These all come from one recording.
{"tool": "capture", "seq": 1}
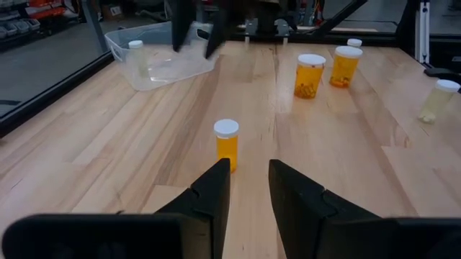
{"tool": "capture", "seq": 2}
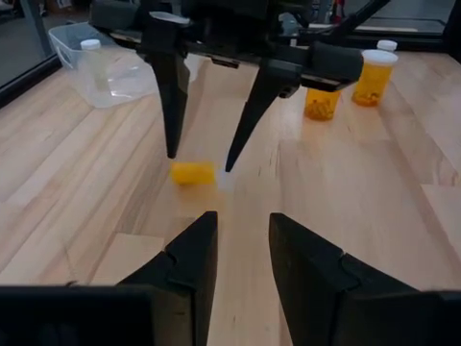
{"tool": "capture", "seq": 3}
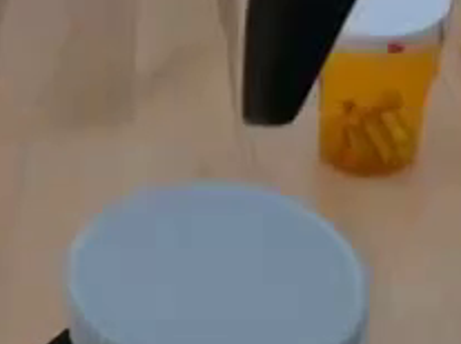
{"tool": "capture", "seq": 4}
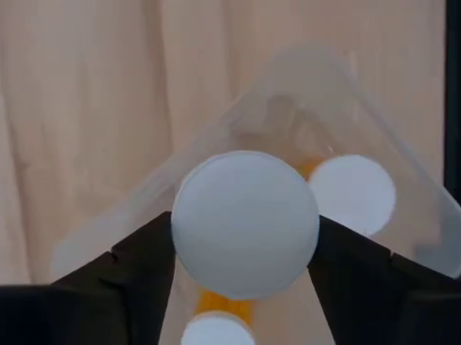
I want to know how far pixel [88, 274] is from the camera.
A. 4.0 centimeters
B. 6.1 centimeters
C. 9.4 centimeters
B. 6.1 centimeters
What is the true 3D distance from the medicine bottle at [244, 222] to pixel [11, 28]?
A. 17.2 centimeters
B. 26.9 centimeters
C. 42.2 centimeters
B. 26.9 centimeters
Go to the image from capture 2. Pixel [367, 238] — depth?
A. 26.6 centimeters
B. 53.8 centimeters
A. 26.6 centimeters
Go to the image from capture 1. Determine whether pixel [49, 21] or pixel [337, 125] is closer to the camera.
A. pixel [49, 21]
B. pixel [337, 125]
B. pixel [337, 125]
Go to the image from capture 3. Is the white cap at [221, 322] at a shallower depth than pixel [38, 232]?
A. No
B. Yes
B. Yes
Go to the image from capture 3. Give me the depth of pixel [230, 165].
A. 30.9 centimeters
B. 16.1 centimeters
A. 30.9 centimeters
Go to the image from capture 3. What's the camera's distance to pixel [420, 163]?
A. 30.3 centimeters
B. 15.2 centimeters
A. 30.3 centimeters
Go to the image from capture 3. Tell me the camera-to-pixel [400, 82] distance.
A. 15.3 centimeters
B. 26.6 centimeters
B. 26.6 centimeters
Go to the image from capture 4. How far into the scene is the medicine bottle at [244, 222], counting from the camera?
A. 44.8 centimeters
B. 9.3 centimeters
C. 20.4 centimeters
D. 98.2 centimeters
B. 9.3 centimeters
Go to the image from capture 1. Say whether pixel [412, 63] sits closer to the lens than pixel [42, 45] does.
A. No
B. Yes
B. Yes
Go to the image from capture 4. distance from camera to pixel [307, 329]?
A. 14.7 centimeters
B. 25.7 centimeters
B. 25.7 centimeters
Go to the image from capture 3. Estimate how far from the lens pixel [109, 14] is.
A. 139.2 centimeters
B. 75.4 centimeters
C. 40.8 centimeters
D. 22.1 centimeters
C. 40.8 centimeters
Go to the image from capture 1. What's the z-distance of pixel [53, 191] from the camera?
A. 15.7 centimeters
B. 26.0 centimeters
B. 26.0 centimeters
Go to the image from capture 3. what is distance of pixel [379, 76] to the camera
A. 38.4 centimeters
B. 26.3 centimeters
B. 26.3 centimeters
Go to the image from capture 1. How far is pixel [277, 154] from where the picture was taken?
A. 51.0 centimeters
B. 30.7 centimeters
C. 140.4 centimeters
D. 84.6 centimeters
B. 30.7 centimeters
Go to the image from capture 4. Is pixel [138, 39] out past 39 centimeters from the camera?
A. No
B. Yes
A. No
